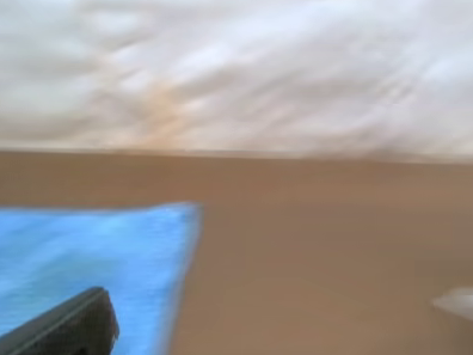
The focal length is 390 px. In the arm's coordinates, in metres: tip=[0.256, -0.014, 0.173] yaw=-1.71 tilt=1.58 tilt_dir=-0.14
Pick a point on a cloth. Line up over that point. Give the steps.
Cloth: pixel (37, 268)
Going straight down, the gripper lands: below the picture
Gap right in the picture ≈ -0.238 m
Gap up in the picture ≈ 0.190 m
Picture right, in the arm's axes = (cos(yaw), sin(yaw)) = (cos(-1.71), sin(-1.71)) = (-0.139, -0.990)
Picture up, in the arm's axes = (-sin(yaw), cos(yaw)) = (0.990, -0.139)
Move = gap right * picture right + gap up * picture up = -0.238 * (-0.139, -0.990) + 0.190 * (0.990, -0.139) = (0.221, 0.209) m
New position = tip + move = (0.256, -0.014) + (0.221, 0.209) = (0.477, 0.195) m
Distance to move = sqrt(0.221^2 + 0.209^2) = 0.304 m
Lined up already (within 0.02 m)? 0.304 >= 0.02, so no
